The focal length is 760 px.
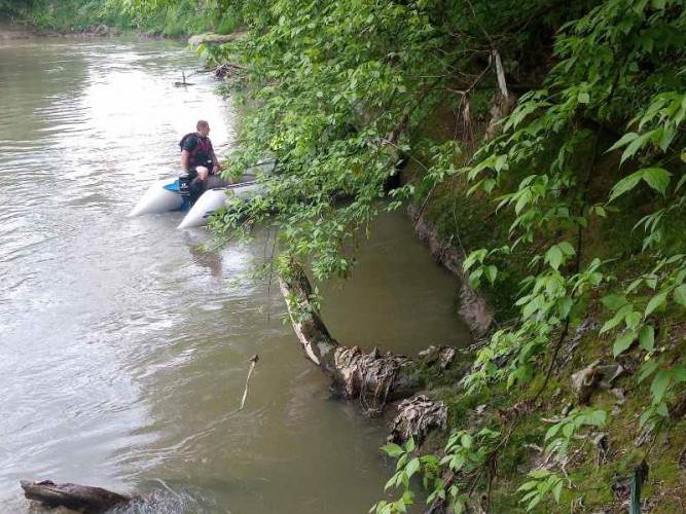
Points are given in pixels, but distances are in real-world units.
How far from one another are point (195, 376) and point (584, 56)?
14.0 feet

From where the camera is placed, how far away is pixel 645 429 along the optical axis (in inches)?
143

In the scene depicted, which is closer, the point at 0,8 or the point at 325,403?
the point at 325,403

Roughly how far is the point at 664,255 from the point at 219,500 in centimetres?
313

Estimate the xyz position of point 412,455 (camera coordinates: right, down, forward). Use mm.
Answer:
(463, 1318, 5023)

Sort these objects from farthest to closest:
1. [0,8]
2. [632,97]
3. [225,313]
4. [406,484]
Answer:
[0,8], [225,313], [632,97], [406,484]

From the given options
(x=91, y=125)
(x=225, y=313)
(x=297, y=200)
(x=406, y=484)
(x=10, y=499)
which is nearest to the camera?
(x=406, y=484)

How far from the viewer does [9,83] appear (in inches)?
1013

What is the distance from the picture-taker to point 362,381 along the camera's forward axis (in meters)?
5.72

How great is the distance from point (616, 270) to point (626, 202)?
0.71m

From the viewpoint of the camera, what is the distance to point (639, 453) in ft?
11.8

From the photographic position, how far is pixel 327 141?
5613 mm

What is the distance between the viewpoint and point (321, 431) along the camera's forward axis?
219 inches

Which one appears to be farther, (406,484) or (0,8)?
(0,8)

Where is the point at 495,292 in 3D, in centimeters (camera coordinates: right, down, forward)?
(130, 30, 650)

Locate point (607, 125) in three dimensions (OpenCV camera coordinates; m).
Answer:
(1.85, -0.92, 5.30)

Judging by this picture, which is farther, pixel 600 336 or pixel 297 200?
pixel 297 200

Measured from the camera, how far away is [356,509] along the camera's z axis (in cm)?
469

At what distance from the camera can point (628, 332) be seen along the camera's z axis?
244 cm

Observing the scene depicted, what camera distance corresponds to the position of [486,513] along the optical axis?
364 centimetres

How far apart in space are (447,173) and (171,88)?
2009cm

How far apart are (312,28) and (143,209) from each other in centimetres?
651

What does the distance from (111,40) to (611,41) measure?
44.1 metres
